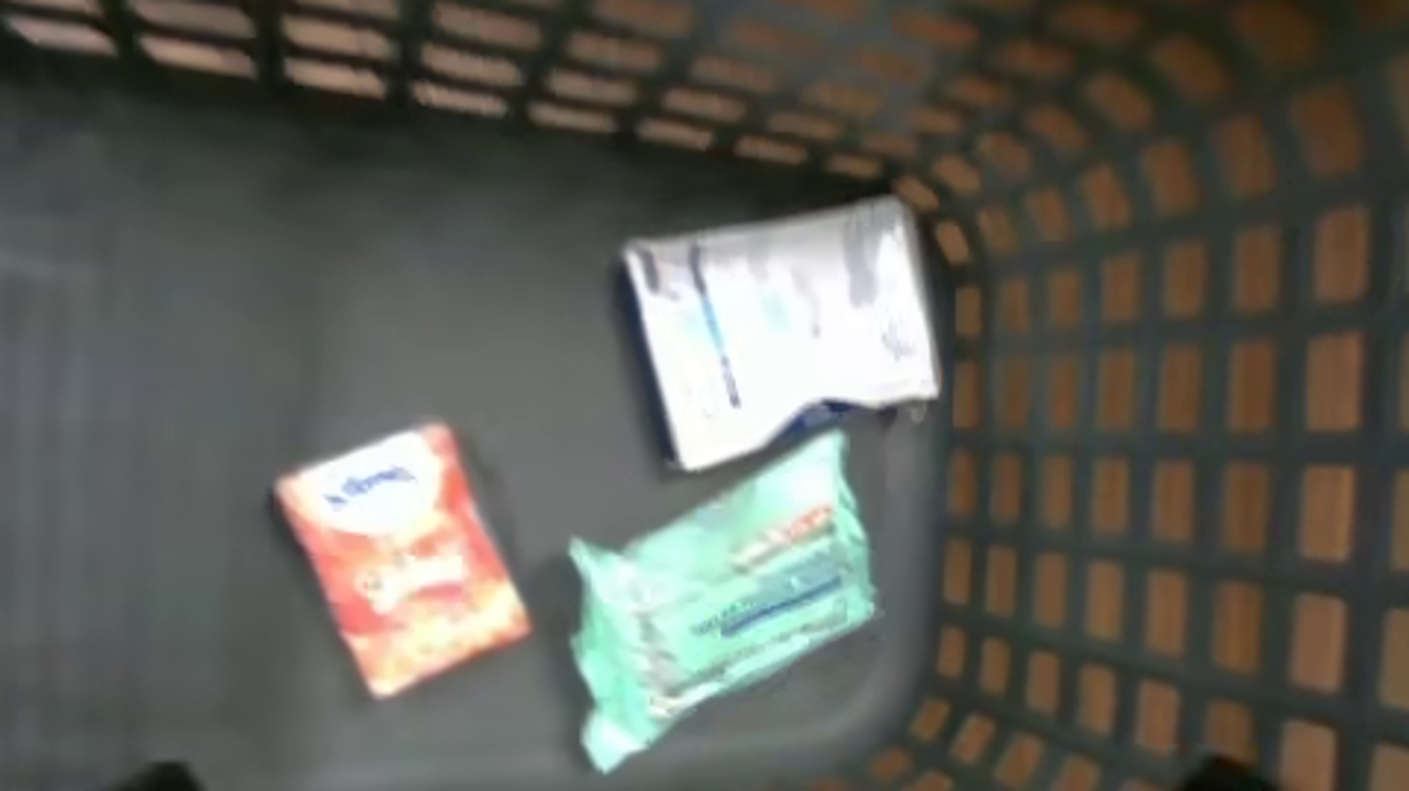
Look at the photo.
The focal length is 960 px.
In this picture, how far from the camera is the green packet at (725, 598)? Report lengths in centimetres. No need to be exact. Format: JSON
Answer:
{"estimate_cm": 33}
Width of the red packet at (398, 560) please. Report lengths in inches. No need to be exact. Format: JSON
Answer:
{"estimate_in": 2}
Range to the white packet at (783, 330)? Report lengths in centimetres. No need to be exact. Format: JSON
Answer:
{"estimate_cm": 34}
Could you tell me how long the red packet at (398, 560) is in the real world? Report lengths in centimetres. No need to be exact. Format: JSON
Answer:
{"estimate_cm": 7}
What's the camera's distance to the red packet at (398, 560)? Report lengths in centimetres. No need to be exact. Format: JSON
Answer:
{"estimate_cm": 29}
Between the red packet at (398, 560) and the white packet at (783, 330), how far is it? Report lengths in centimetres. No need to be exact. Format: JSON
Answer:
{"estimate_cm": 15}
